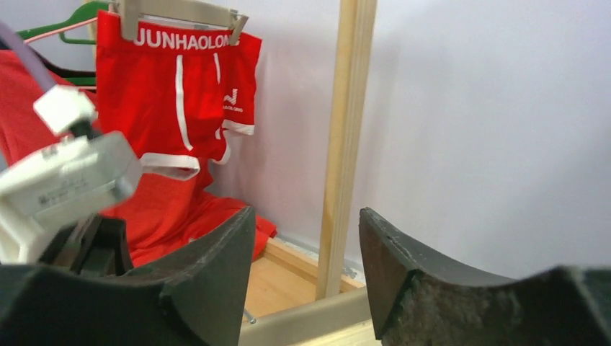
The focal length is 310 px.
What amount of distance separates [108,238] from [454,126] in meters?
0.51

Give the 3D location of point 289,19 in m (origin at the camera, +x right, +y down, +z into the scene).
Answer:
(-0.036, -0.294, 0.579)

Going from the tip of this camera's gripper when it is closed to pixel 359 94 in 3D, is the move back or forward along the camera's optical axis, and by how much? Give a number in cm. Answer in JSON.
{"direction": "forward", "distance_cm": 18.6}

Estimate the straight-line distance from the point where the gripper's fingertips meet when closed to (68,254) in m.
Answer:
0.12

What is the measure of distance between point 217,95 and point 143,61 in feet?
0.48

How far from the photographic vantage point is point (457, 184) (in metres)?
0.55

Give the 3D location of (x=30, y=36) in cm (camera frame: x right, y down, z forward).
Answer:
(-40.7, -20.6, 45.4)

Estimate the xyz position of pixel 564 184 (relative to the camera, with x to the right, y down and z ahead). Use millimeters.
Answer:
(397, 11, 479)

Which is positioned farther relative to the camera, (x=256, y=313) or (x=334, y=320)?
(x=256, y=313)

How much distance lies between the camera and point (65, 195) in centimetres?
12.7

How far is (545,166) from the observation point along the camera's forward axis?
0.48 meters

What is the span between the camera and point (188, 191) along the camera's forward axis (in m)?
0.67

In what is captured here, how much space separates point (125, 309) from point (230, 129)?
0.59 metres

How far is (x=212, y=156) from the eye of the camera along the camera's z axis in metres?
0.54

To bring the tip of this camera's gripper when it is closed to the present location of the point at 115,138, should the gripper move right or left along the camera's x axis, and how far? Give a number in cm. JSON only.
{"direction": "left", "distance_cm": 8.9}

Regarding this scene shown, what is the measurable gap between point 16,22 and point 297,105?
515 mm

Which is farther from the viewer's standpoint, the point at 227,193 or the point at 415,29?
the point at 227,193

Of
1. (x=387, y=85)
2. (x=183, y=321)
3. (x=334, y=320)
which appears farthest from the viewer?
(x=387, y=85)

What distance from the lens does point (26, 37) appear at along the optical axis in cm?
44.8

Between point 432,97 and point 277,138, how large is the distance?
1.085ft

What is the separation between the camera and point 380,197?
2.082 feet

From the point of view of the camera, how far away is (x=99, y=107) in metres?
0.33

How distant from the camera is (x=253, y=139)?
0.72 m

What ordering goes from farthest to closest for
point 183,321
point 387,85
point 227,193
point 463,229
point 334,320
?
point 227,193
point 463,229
point 387,85
point 334,320
point 183,321

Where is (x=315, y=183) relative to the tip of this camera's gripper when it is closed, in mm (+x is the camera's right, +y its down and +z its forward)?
(16, -3, 542)

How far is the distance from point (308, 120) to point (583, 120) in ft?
1.44

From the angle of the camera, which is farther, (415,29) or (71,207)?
(415,29)
